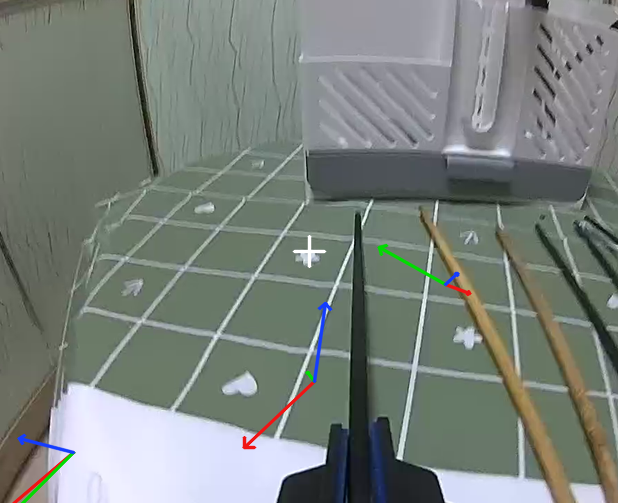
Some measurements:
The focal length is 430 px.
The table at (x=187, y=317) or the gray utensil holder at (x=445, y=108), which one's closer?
the table
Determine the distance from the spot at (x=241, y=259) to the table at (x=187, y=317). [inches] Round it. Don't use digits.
two inches
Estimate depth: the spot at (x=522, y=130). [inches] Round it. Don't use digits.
eleven inches
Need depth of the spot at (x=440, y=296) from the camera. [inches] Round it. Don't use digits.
nine inches
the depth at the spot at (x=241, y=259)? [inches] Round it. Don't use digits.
ten inches
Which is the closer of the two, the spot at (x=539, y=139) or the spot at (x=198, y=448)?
the spot at (x=198, y=448)
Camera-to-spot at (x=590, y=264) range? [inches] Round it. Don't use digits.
ten inches
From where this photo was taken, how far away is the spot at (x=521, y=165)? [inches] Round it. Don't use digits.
twelve inches
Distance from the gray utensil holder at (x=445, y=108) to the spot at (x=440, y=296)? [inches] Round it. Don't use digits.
six inches
